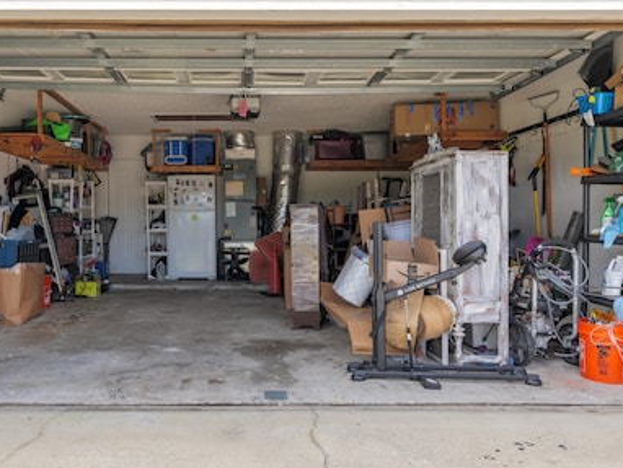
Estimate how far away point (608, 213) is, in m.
3.691
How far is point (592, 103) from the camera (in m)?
3.787
